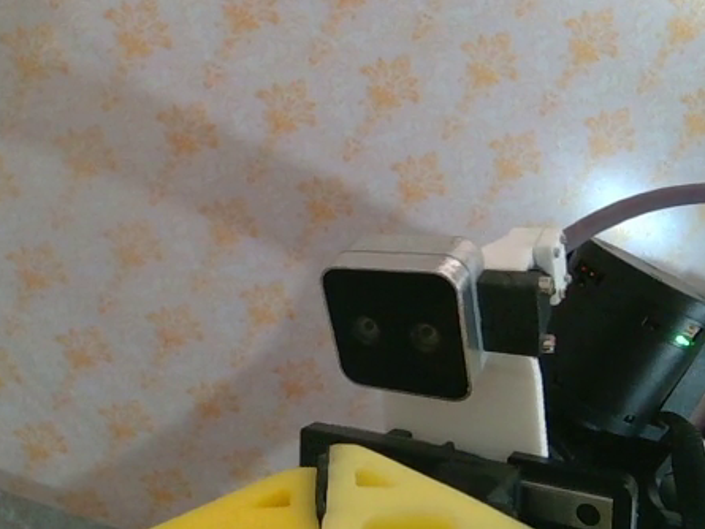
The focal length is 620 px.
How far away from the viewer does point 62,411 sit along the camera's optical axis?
636mm

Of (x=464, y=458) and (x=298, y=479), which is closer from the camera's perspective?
(x=298, y=479)

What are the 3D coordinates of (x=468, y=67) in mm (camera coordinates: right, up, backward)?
(105, 180, -572)

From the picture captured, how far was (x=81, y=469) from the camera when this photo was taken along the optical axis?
2.173 feet

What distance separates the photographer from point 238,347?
0.64 meters

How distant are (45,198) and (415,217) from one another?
35.3cm

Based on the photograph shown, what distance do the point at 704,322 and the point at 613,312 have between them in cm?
3.1

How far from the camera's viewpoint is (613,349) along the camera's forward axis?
0.763 ft

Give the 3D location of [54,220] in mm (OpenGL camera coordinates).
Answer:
(-280, 41, -568)

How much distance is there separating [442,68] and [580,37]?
0.427 feet

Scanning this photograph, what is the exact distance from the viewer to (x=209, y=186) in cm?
57.8

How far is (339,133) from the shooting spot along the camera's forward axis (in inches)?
22.76

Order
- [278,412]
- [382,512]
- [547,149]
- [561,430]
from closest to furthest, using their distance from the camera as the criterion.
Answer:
[382,512] < [561,430] < [547,149] < [278,412]

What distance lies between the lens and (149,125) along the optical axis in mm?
550

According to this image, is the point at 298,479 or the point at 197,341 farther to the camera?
the point at 197,341

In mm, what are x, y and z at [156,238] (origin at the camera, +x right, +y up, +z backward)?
(-189, 25, -587)

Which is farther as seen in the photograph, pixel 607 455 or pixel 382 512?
pixel 607 455

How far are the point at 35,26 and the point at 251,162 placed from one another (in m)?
0.22

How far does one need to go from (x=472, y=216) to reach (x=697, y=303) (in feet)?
1.33

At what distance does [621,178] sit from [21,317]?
0.61 metres

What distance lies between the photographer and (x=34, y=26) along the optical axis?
1.665 feet

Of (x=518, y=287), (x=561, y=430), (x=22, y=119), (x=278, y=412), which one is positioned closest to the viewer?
(x=518, y=287)

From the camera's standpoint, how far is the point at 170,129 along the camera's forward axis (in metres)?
0.55
